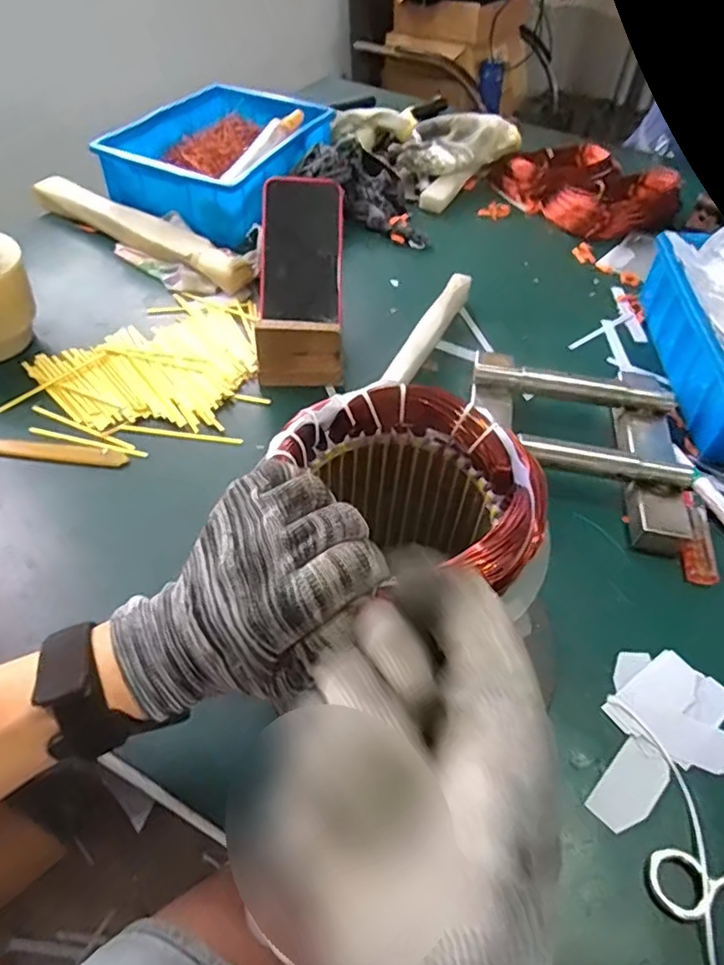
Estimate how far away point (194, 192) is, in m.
0.769
